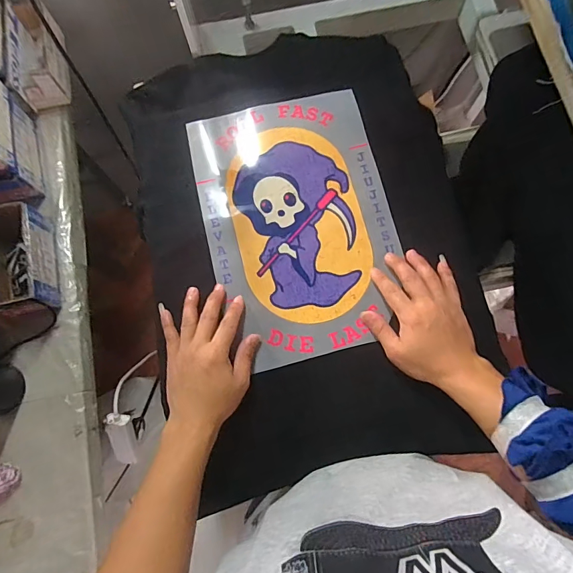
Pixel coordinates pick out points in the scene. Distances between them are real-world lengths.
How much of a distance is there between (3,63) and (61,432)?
607 millimetres

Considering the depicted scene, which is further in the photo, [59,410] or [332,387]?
[59,410]

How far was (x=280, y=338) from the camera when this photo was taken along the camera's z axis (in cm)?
49.0

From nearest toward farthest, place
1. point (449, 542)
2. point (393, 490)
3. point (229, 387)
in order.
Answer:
point (449, 542)
point (393, 490)
point (229, 387)

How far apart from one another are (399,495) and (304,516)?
3.81 inches

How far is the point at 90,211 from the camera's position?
140.6 centimetres

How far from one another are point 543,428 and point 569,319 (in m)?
0.264

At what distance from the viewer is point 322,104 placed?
566 millimetres

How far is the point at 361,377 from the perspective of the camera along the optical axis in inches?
19.03

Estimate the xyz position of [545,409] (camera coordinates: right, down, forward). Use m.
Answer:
(0.255, 0.121, 0.387)

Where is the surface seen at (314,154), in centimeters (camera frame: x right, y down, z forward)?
(3.9, -18.4, 54.9)

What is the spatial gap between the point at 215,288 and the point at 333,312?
0.154 m

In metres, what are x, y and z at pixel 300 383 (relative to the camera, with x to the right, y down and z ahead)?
(0.018, 0.120, 0.481)

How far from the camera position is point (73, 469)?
1.945ft

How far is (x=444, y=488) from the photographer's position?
1.259 feet

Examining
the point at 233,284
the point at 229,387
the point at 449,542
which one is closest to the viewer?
the point at 449,542

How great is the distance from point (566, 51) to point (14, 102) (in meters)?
0.810

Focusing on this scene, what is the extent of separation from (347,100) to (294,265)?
0.258 metres

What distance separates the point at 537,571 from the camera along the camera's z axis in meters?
0.222

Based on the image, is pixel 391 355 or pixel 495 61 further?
pixel 495 61

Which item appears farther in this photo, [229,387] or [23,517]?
[23,517]

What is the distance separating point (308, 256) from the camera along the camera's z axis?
1.685 ft

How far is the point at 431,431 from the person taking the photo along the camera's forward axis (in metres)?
0.451
